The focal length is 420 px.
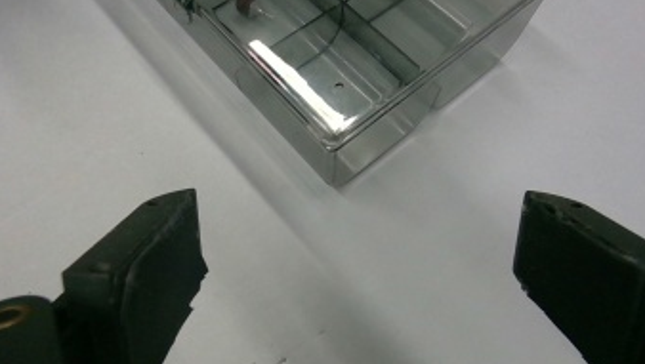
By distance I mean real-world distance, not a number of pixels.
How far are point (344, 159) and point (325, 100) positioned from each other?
0.184 ft

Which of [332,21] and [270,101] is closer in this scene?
[270,101]

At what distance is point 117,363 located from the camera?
0.212 feet

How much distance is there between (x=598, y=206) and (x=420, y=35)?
0.385ft

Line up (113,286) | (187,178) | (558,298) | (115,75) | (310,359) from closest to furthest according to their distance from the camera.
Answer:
(113,286), (558,298), (310,359), (187,178), (115,75)

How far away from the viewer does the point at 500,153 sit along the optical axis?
19.1 cm

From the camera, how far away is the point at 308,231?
6.88 inches

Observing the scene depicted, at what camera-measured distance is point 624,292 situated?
0.222 ft

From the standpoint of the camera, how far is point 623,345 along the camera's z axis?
0.068 m

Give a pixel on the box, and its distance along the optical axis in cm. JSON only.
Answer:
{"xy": [350, 37], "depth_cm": 20.9}

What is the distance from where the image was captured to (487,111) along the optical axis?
20.0 cm

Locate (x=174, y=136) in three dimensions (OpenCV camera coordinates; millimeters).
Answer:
(-69, -21, 192)

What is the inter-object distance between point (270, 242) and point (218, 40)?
0.084 metres

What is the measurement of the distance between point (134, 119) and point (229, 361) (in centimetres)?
11.9

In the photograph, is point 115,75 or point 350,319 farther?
point 115,75

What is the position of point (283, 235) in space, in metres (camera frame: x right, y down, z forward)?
(-0.016, 0.022, 0.174)

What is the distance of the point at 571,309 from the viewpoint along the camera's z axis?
0.263ft

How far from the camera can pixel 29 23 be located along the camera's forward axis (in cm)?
21.8
